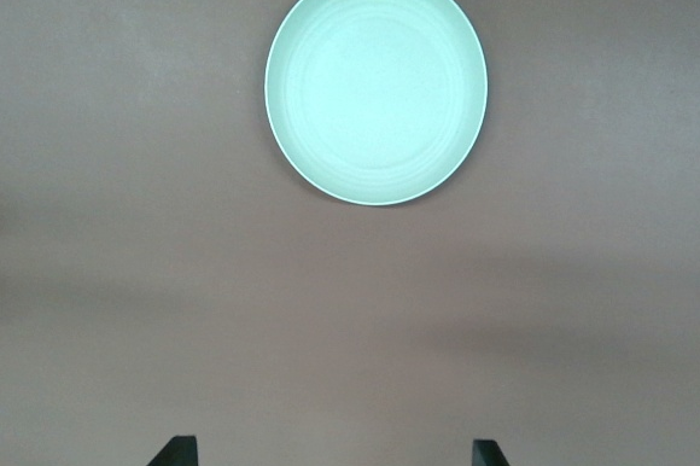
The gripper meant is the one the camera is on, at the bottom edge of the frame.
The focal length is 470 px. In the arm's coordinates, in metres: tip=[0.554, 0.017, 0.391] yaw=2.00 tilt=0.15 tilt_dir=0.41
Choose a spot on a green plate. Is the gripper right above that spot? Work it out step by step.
Green plate: pixel (375, 73)
Where the gripper would land: (357, 241)
Error right in the picture ≈ 0.024 m
Error up in the picture ≈ 0.179 m
Picture right, in the arm's axes = (cos(yaw), sin(yaw)) = (cos(2.00), sin(2.00)) = (-0.416, 0.909)
Picture up, in the arm's axes = (-sin(yaw), cos(yaw)) = (-0.909, -0.416)
Move = error right × picture right + error up × picture up = 0.024 × (-0.416, 0.909) + 0.179 × (-0.909, -0.416) = (-0.173, -0.053) m
New position = tip + move = (0.554, 0.017) + (-0.173, -0.053) = (0.381, -0.036) m
Length of the move = √((-0.173)² + (-0.053)²) = 0.181 m
Lined up (within 0.02 m)? 0.181 ≥ 0.02, so no
